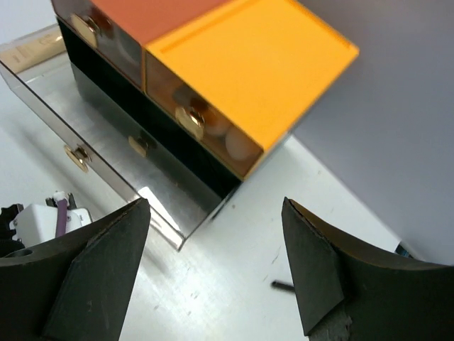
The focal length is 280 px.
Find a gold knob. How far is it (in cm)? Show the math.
Position in the image: (189, 118)
Edges: (178, 107), (204, 133)
Size in pixels = sqrt((204 - 178)**2 + (133 - 107)**2) = 37 px
Actual size ~ 4.0 cm
Depth = focal length * actual size / size in pixels = 280 * 4.0 / 37 = 30.3 cm
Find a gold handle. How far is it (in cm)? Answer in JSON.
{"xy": [79, 156], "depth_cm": 32.2}
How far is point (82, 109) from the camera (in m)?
0.488
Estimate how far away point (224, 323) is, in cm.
39.8
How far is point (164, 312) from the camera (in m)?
0.384
